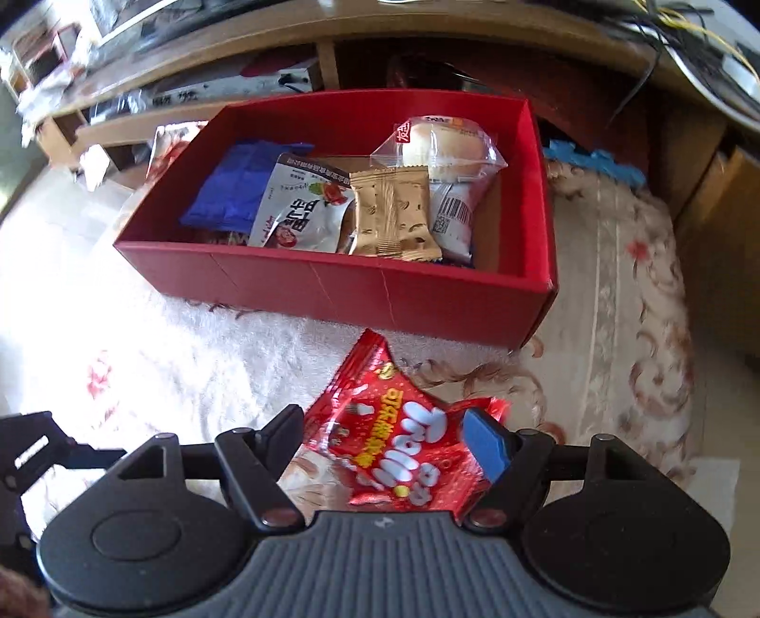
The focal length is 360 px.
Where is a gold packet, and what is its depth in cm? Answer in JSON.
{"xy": [392, 196], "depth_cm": 20.0}
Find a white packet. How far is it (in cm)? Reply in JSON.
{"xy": [307, 198], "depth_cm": 22.4}
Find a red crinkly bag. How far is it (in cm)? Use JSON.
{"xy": [397, 417], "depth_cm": 15.2}
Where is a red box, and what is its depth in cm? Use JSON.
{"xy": [497, 303], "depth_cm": 16.1}
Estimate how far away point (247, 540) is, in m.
0.05
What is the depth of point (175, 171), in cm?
23.6
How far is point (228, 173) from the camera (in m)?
0.24
